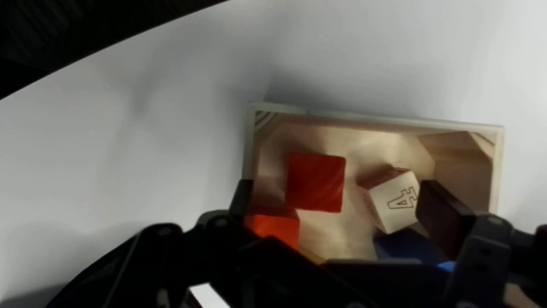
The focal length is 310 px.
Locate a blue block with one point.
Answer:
(408, 245)

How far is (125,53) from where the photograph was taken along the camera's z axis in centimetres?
22.0

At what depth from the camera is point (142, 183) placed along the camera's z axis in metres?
0.22

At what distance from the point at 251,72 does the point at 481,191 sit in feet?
0.53

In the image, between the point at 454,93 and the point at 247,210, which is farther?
the point at 454,93

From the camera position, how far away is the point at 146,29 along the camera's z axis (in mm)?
1005

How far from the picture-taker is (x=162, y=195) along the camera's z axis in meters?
0.22

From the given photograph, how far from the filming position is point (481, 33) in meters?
0.22

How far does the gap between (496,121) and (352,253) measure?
0.457ft

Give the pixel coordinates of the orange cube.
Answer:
(277,229)

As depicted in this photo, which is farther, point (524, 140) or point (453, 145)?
point (524, 140)

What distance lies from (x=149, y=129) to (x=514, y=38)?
0.874ft

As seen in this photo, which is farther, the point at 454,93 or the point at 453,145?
the point at 454,93

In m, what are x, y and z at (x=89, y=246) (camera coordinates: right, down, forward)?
(-0.131, 0.064, 0.222)

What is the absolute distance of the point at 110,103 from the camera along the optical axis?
0.22 m

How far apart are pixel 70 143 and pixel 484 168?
26.2 centimetres

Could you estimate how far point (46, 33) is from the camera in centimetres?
100.3

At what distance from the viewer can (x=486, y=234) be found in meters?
0.11

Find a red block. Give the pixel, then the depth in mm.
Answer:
(316,183), 178 mm

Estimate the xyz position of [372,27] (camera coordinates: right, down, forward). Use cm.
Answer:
(6.9, -9.1, 22.2)
